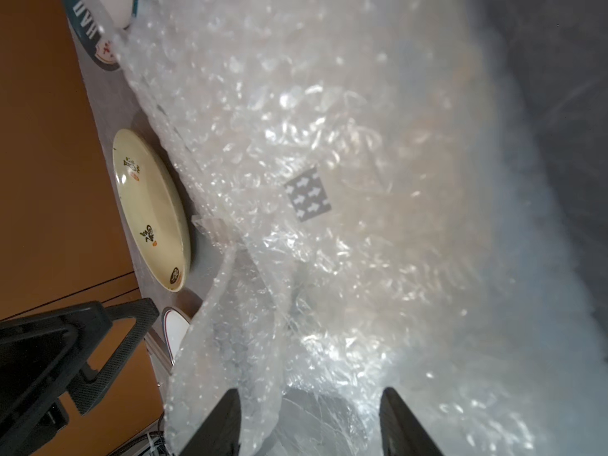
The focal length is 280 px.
Query: The plate located at [145, 184] would end up on which side, left or right, if the picture were turned through 360°?
Result: left
Query: With sorted(objs, key=lambda o: -o.x), would the bubble wrap located at [415, 287] appear after or before a detection at the image's centre column?
Result: before
